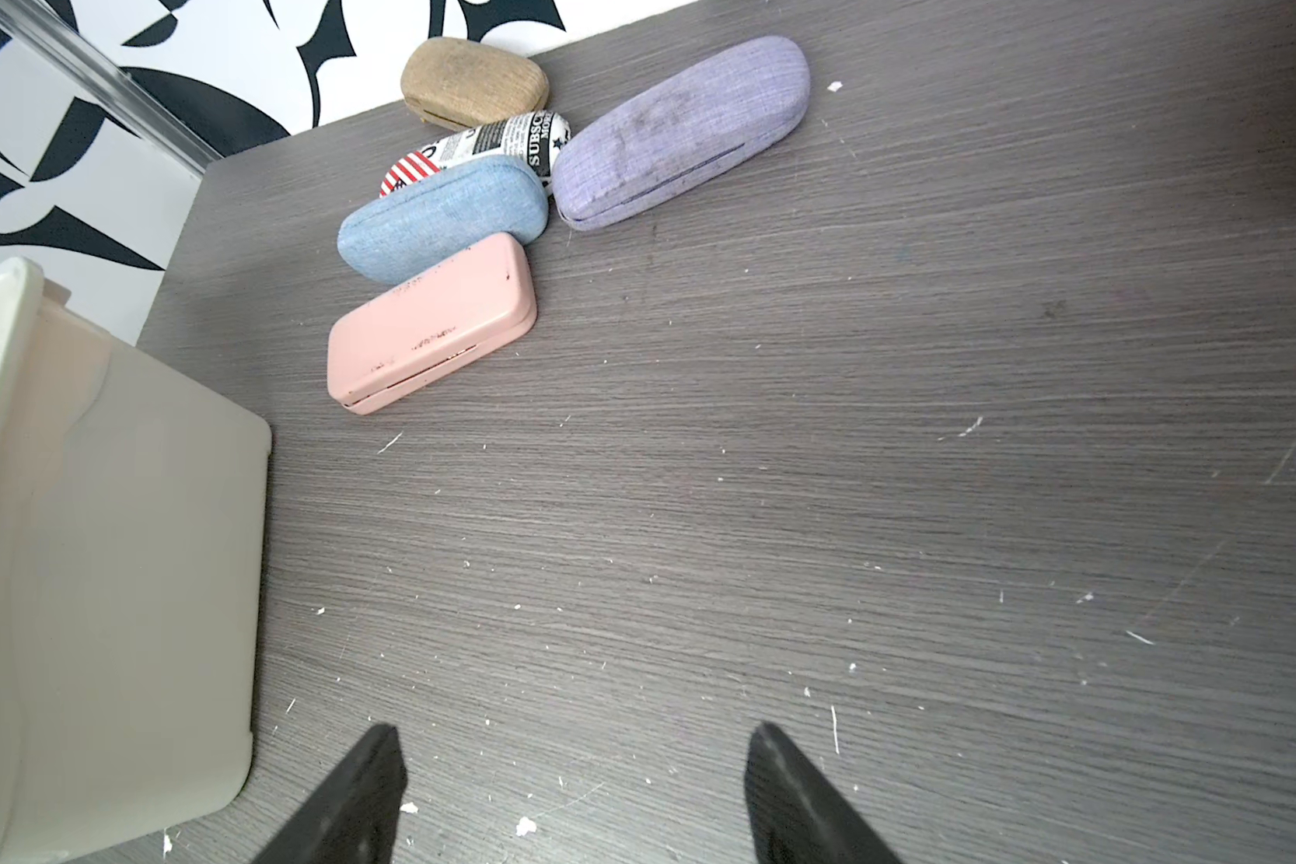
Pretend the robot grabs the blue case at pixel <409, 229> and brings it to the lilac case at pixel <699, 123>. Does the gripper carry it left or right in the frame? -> right
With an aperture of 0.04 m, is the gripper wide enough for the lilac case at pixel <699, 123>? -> No
